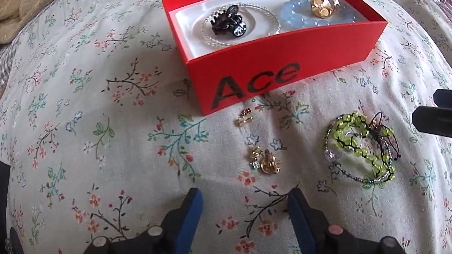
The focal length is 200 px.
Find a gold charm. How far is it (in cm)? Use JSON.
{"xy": [268, 163], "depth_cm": 13.4}
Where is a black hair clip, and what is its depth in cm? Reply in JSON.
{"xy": [228, 21], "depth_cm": 12.1}
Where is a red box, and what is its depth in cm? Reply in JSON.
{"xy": [228, 76], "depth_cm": 11.3}
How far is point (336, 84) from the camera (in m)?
0.151
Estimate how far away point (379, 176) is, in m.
0.120
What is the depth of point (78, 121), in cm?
13.0
